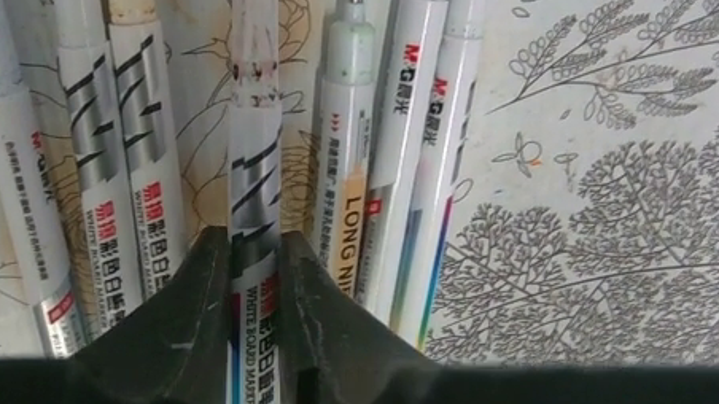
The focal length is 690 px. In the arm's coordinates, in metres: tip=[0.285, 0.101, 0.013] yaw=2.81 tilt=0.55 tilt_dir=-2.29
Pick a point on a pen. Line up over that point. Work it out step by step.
Pen: pixel (11, 128)
Going straight down, the gripper lands at: (255, 244)
Offset right in the image ≈ -0.046 m
Offset up in the image ≈ 0.031 m
Image right, in the arm's axes = (cos(yaw), sin(yaw)) = (cos(2.81), sin(2.81)) = (-0.946, 0.326)
Image up, in the arm's axes = (-sin(yaw), cos(yaw)) = (-0.326, -0.946)
Move = offset right × image right + offset up × image up = -0.046 × (-0.946, 0.326) + 0.031 × (-0.326, -0.946) = (0.033, -0.044) m
New position = tip + move = (0.285, 0.101) + (0.033, -0.044) = (0.318, 0.057) m
Length of the move = √(0.033² + (-0.044)²) = 0.055 m
Lined up before moving (within 0.02 m)? 0.055 ≥ 0.02, so no
